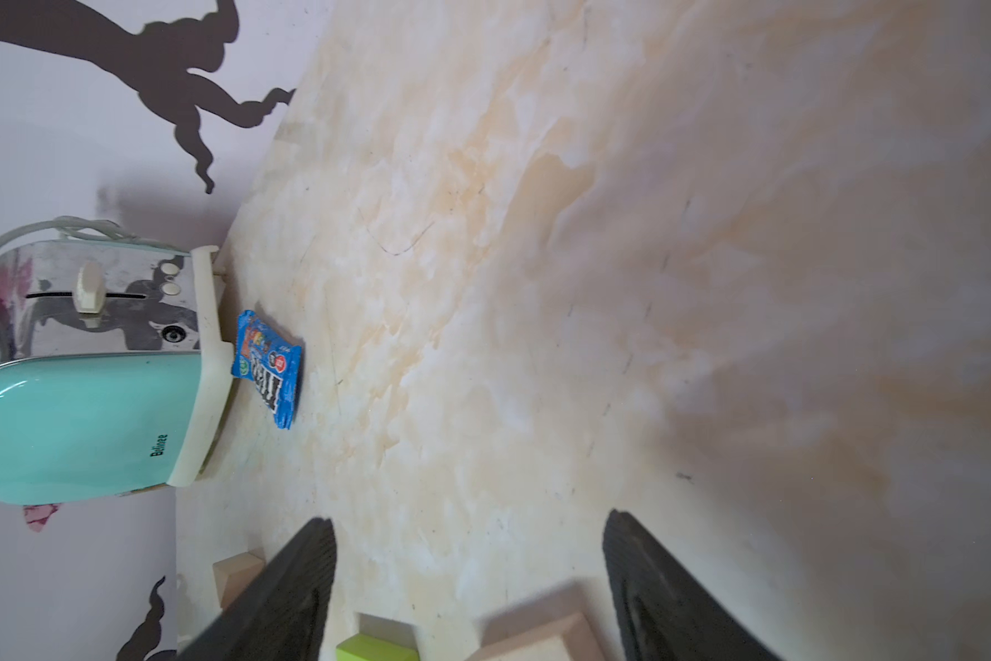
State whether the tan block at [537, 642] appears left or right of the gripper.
Right
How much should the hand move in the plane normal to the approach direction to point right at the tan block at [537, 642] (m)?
0.023 m right, then 0.060 m down
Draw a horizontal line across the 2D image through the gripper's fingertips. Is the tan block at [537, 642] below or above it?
Below
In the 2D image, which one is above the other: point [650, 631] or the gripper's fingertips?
The gripper's fingertips
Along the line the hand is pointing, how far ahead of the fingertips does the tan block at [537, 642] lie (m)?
Approx. 0.006 m
